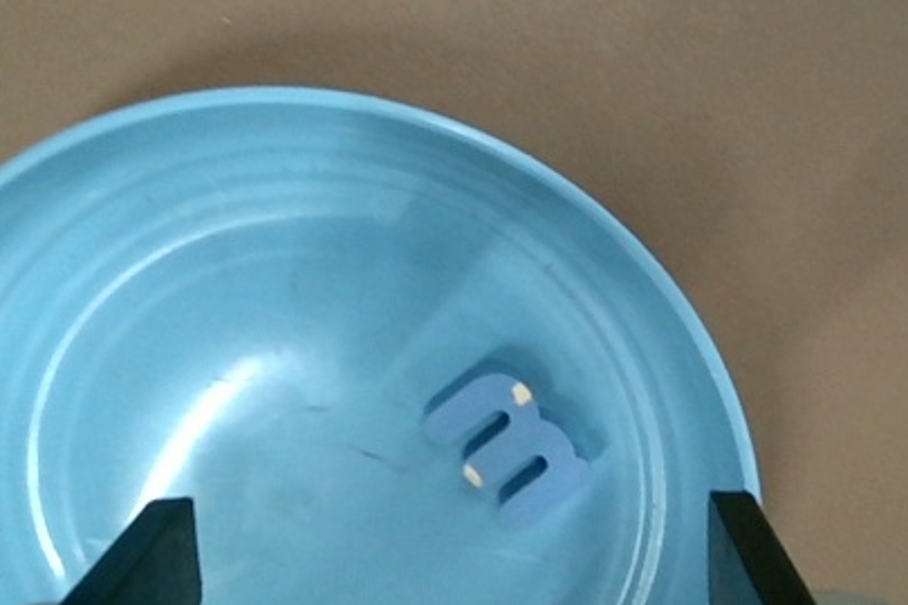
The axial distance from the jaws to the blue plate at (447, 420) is 3 cm.
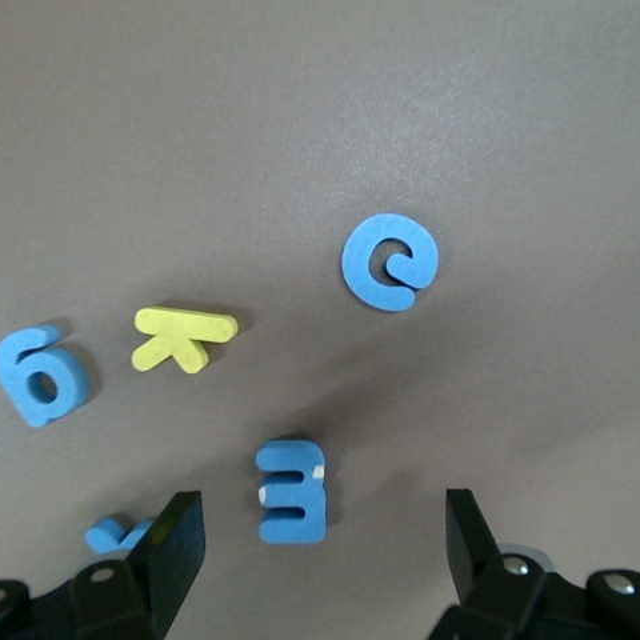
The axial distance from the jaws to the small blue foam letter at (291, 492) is 2 cm.
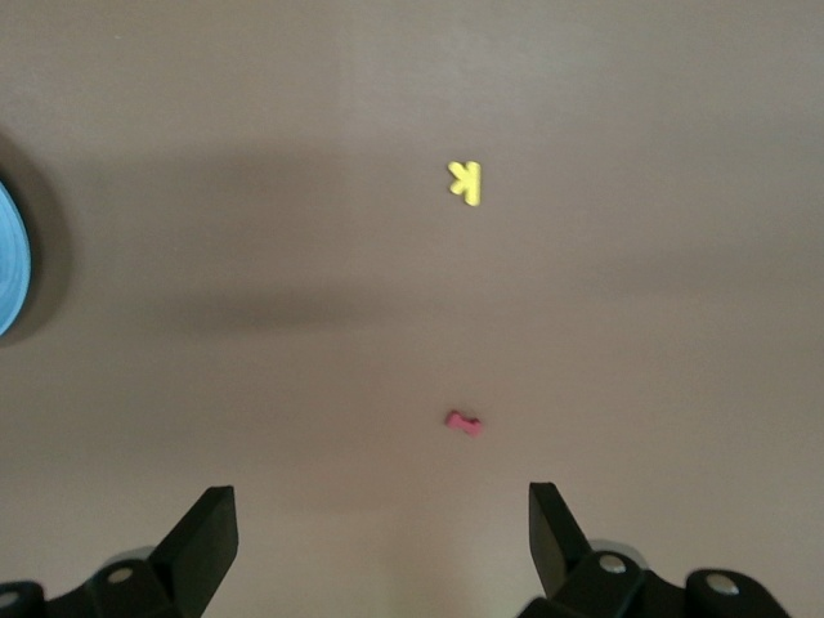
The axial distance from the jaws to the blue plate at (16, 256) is 22 cm.
